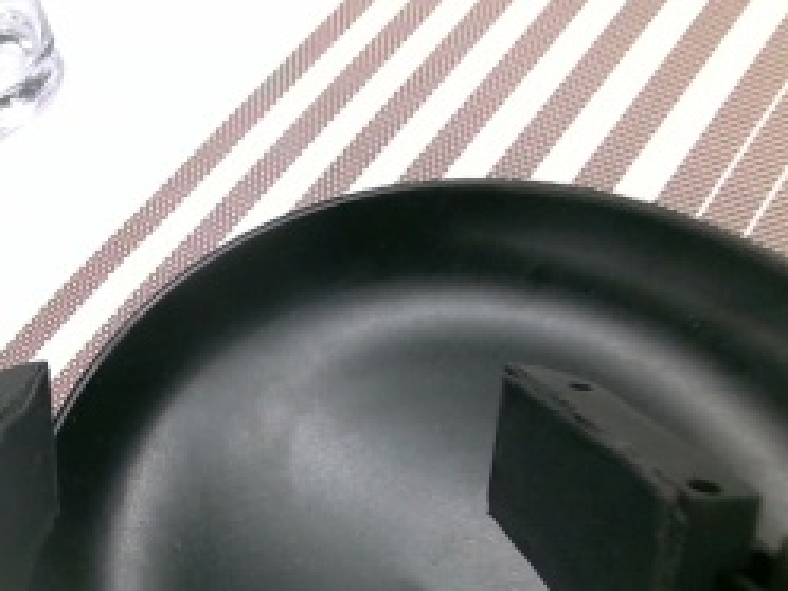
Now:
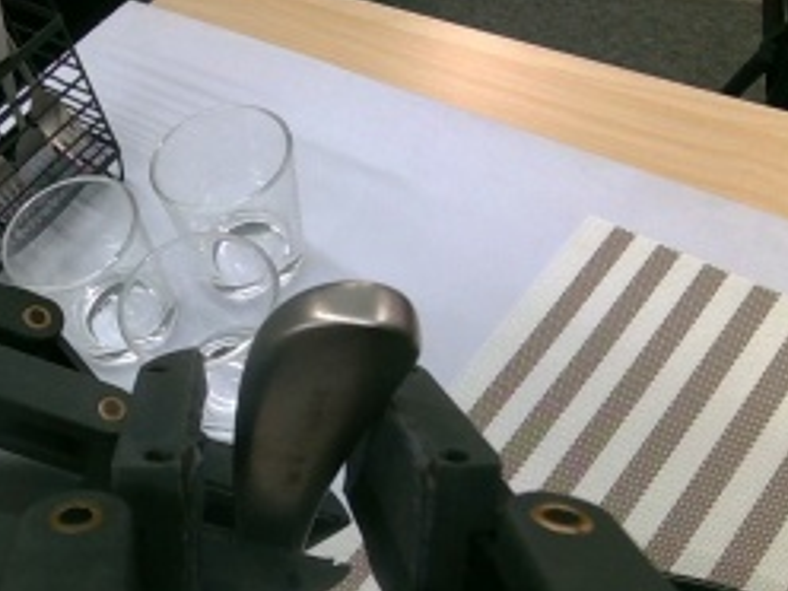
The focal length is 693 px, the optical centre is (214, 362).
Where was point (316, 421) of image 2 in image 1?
out of view
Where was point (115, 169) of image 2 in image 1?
out of view
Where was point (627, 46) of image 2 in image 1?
out of view
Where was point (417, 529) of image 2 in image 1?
on the gripper
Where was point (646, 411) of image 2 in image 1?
[480, 57]
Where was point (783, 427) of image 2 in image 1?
[643, 56]
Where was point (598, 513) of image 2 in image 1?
on the gripper
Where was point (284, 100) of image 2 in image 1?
out of view
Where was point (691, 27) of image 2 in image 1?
out of view
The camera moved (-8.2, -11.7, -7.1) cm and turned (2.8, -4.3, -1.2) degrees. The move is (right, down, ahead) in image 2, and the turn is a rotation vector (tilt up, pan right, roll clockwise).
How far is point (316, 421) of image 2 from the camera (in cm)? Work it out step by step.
In image 1: out of view, so can't triangulate
Depth ≈ 8.6 cm
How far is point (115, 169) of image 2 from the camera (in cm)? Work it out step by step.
In image 1: out of view, so can't triangulate
Depth ≈ 47.9 cm
